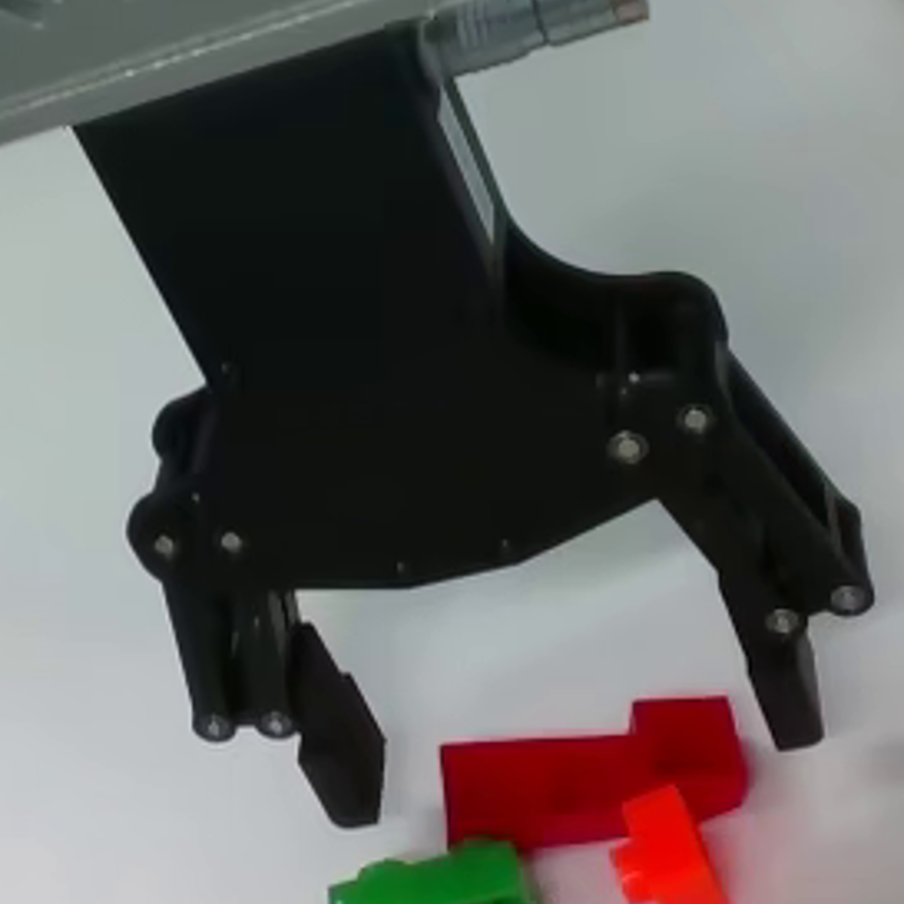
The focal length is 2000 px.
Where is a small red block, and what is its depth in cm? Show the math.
Position in the image: (693, 746)
Endpoints: (677, 701), (712, 815)
Size in pixels = √((712 - 677)² + (815 - 701)²) = 119 px
Physical size ≈ 1.8 cm
Depth = focal length · physical size / size in pixels = 2000 · 1.8 / 119 = 30.3 cm
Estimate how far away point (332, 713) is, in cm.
30.5
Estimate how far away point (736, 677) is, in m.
0.330
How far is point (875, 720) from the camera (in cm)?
31.5
